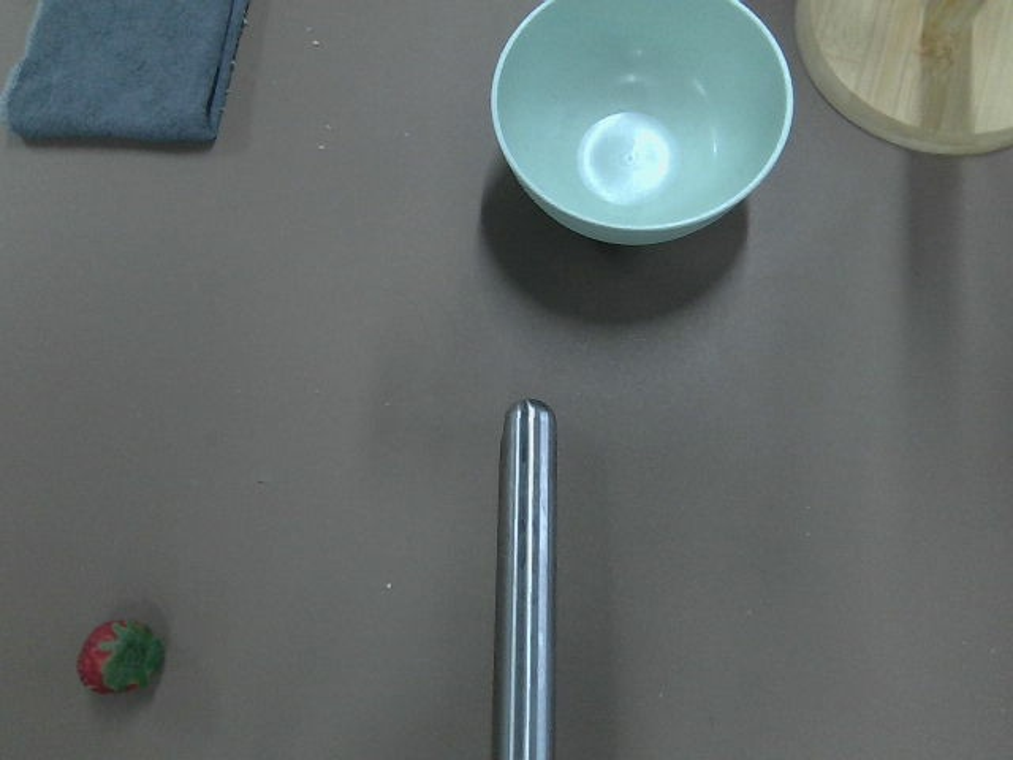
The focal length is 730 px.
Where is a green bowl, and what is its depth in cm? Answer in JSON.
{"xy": [641, 111], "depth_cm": 37.9}
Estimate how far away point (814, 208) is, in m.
0.369
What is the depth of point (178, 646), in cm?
33.6
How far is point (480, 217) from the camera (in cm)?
38.1
